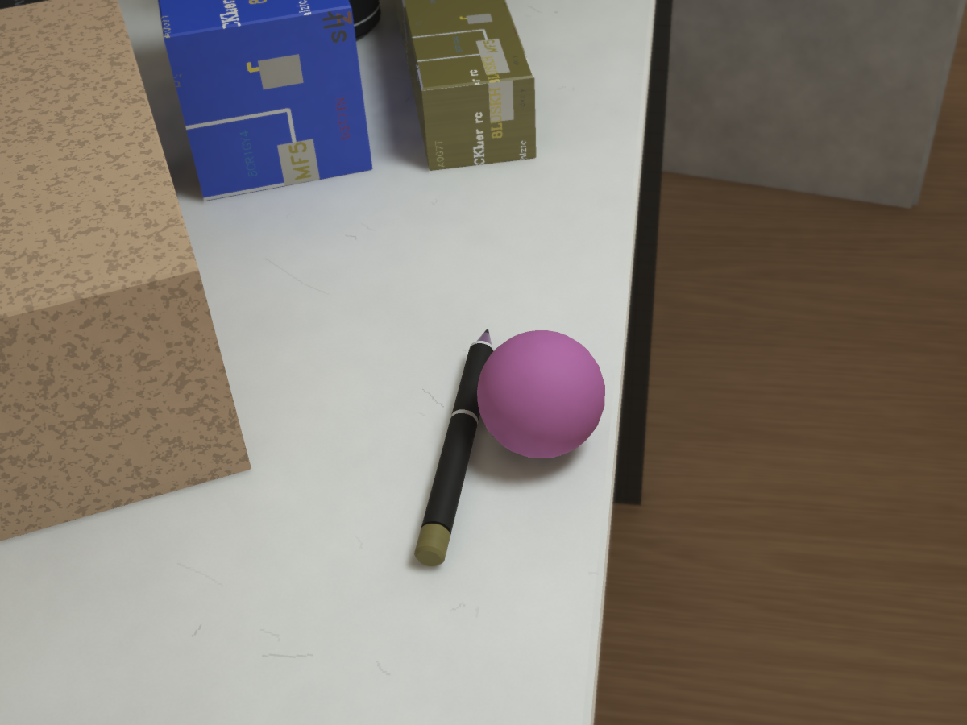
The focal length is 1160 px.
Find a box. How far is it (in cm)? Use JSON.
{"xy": [267, 91], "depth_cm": 46.2}
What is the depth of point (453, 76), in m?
0.48
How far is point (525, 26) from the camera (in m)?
0.60
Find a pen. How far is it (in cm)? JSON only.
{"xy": [453, 460], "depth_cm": 35.5}
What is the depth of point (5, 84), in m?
0.40
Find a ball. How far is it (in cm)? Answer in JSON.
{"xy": [541, 394], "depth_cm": 34.0}
